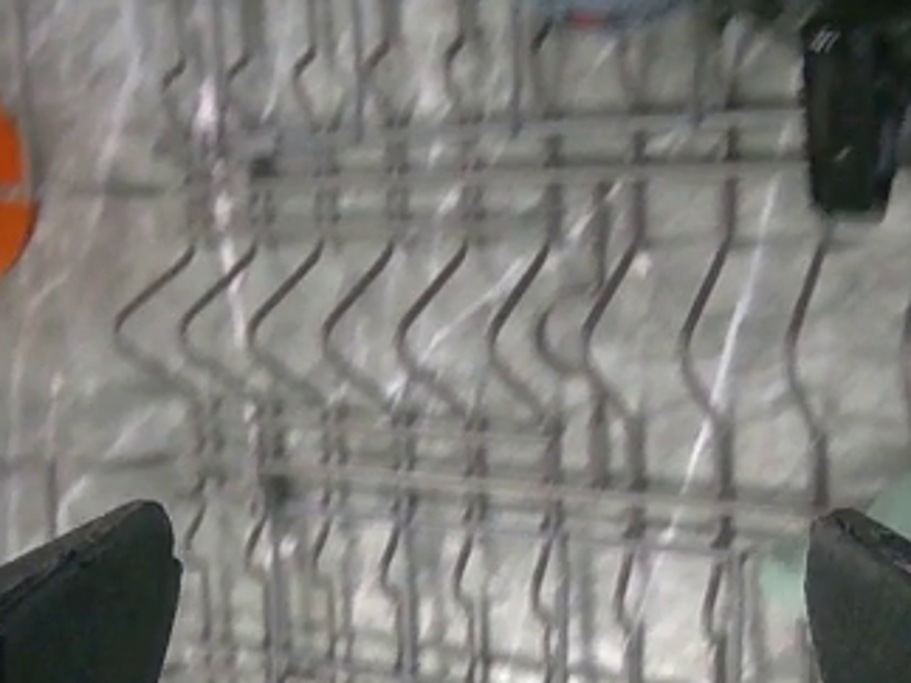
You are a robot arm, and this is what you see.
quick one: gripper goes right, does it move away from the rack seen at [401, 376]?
Yes.
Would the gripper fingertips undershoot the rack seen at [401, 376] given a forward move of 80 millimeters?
Yes.
